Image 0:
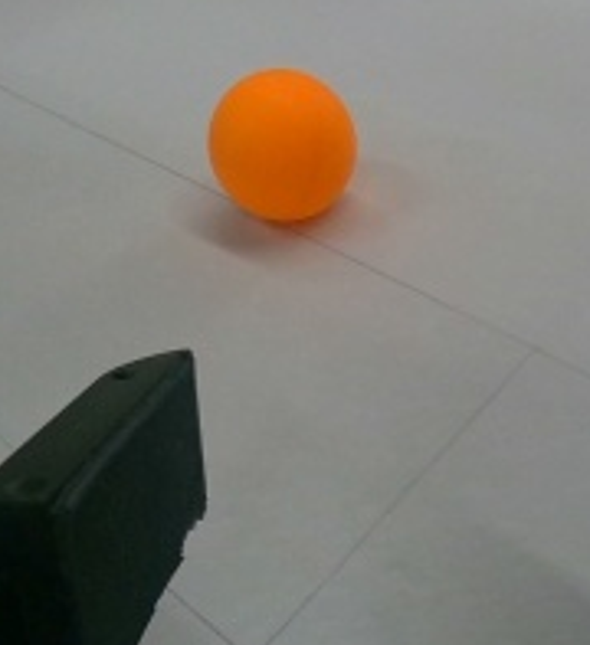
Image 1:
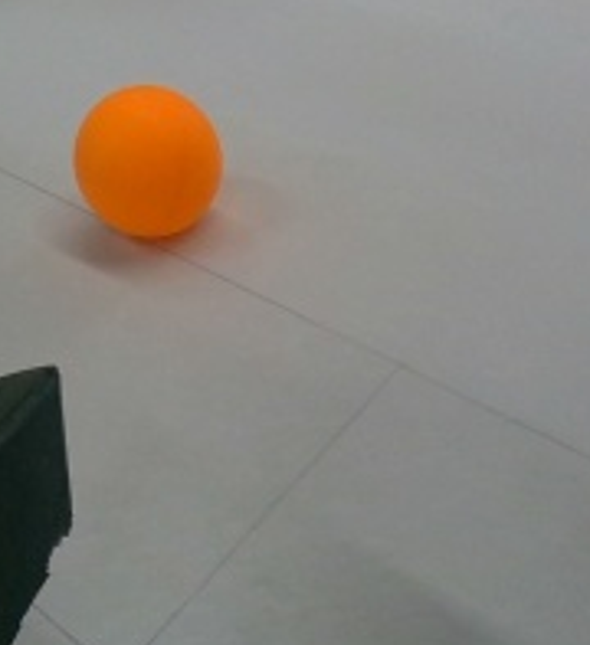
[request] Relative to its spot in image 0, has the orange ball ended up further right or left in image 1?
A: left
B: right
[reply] A
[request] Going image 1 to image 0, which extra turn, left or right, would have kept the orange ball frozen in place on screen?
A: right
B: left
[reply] A
